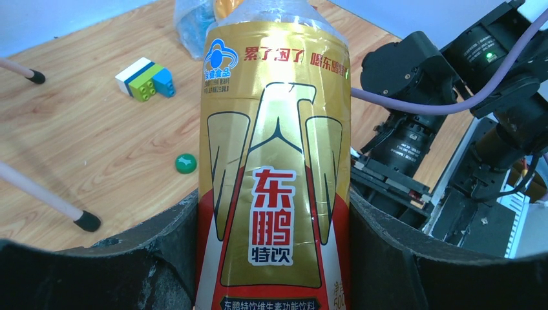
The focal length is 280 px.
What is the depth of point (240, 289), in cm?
8.9
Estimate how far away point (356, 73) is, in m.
0.576
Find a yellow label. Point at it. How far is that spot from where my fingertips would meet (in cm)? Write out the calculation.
Where the fingertips would meet: at (276, 190), depth ≈ 14.9 cm
Yellow label: at (274, 129), depth ≈ 9.3 cm
Forward = object depth - fingertip depth = 9.3 - 14.9 = -5.6 cm
Right of the fingertips ≈ 0.0 cm
Down from the fingertips ≈ -2.7 cm
Distance = √(forward² + right² + down²) = √((-5.6)² + 0.0² + (-2.7)²) = 6.2 cm
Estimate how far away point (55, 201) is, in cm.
30.6
